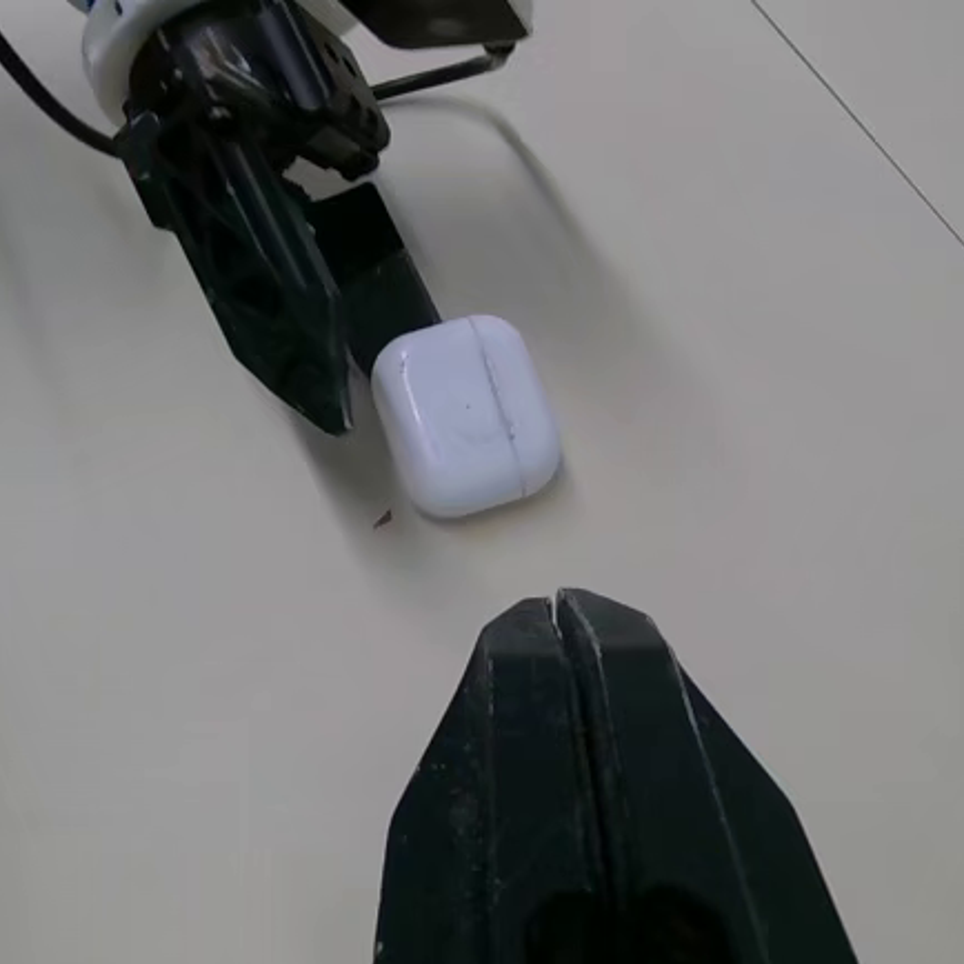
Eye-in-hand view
(1) How much is the width of the case in cm? A rough figure will do. Format: JSON
Solution: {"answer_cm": 4}
